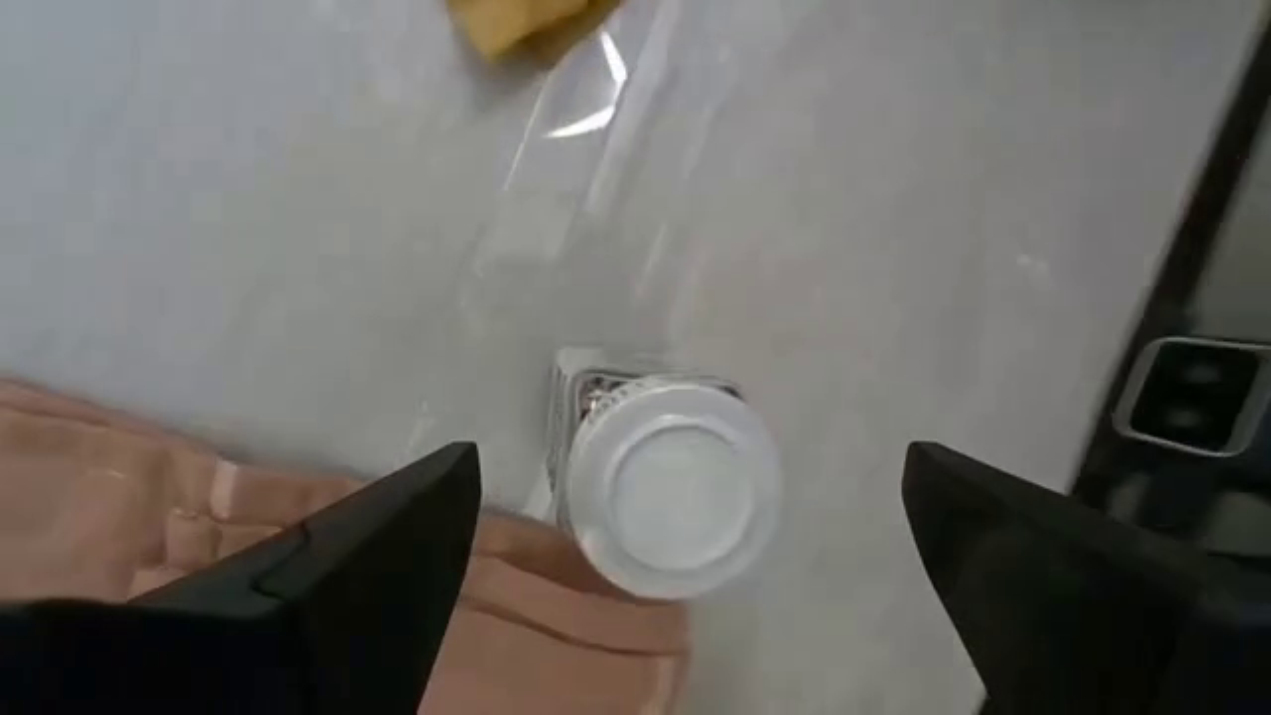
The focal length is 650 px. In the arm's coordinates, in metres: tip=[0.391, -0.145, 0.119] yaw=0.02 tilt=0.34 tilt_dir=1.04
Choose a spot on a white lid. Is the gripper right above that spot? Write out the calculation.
White lid: pixel (672, 477)
Going straight down, the gripper lands at: (676, 454)
Gap right in the picture ≈ -0.001 m
Gap up in the picture ≈ -0.005 m
Picture right, in the arm's axes = (cos(yaw), sin(yaw)) = (cos(0.02), sin(0.02)) = (1.000, 0.020)
Picture up, in the arm's axes = (-sin(yaw), cos(yaw)) = (-0.020, 1.000)
Move = gap right × picture right + gap up × picture up = -0.001 × (1.000, 0.020) + (-0.005) × (-0.020, 1.000) = (-0.001, -0.005) m
Target = tip + move = (0.391, -0.145) + (-0.001, -0.005) = (0.390, -0.150) m
Length of the move = √((-0.001)² + (-0.005)²) = 0.005 m
Lined up (within 0.02 m)? 0.005 < 0.02, so yes
